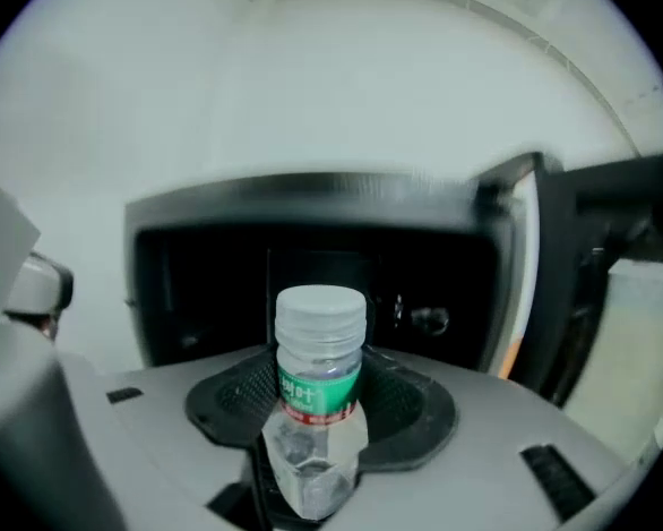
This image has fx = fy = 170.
Operator: Could you estimate how far the spot at pixel column 286, row 109 is from the camera? I need it in mm. Number only.
Robot: 414
Operator: Would the spot at pixel column 231, row 160 be farther from the viewpoint than the bottle? True or false?
Robot: True
